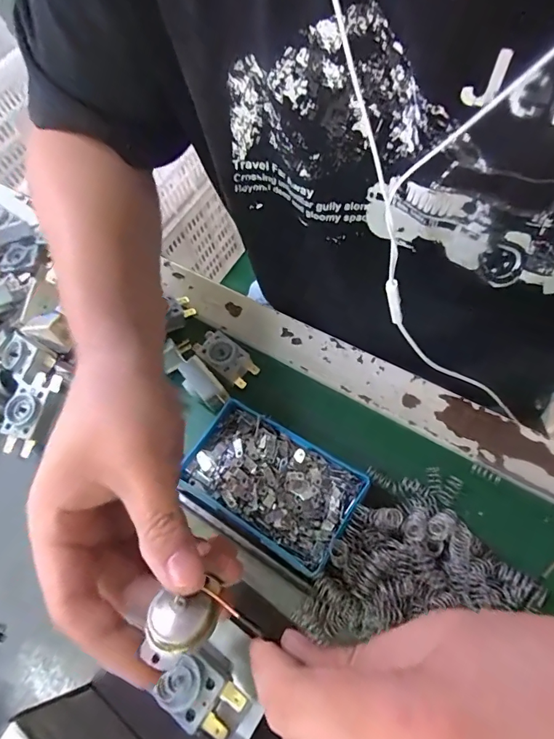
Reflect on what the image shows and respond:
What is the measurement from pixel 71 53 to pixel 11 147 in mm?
944

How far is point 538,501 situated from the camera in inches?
10.94

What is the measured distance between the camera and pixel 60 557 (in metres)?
0.17

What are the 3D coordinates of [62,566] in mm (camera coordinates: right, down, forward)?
(-83, 76, 168)

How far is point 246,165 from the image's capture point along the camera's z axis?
0.27 m

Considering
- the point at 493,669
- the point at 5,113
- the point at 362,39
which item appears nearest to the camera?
the point at 493,669

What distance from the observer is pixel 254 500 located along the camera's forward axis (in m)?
0.29

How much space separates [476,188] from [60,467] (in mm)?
227

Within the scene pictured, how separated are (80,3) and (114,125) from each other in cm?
7.4

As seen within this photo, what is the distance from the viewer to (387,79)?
197 mm

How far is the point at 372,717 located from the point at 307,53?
26.1cm

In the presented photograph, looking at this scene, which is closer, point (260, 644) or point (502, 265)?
point (260, 644)

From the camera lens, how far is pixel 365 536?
0.26 metres

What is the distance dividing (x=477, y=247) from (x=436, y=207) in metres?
0.03

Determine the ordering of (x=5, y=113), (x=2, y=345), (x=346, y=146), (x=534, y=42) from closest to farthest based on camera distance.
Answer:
1. (x=534, y=42)
2. (x=346, y=146)
3. (x=2, y=345)
4. (x=5, y=113)

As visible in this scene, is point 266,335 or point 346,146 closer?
point 346,146

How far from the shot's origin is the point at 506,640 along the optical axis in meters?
0.14

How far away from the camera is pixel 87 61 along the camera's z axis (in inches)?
9.75

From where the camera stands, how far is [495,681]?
12.6cm

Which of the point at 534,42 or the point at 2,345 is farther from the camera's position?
the point at 2,345

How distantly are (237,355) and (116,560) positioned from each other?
0.18 m

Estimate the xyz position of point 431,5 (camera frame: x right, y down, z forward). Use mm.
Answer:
(61, -144, 171)

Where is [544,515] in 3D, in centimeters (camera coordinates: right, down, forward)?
(17.2, 9.4, 27.8)
